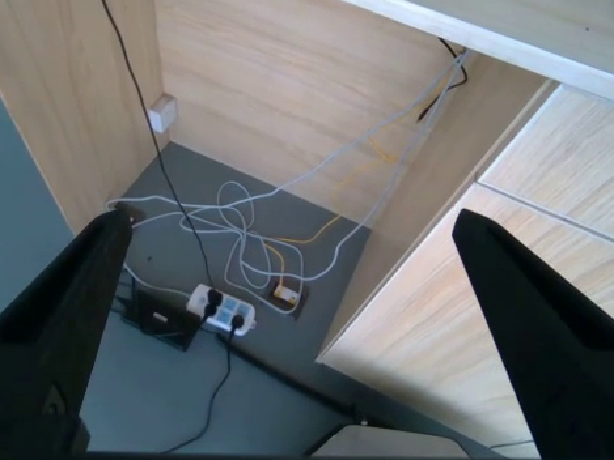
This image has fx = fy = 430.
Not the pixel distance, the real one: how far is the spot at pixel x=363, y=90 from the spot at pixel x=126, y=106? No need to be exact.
about 56 cm
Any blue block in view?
nope
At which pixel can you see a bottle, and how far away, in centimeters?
no bottle in this image
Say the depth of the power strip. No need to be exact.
about 107 cm
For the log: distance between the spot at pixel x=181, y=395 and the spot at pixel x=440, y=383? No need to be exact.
about 56 cm
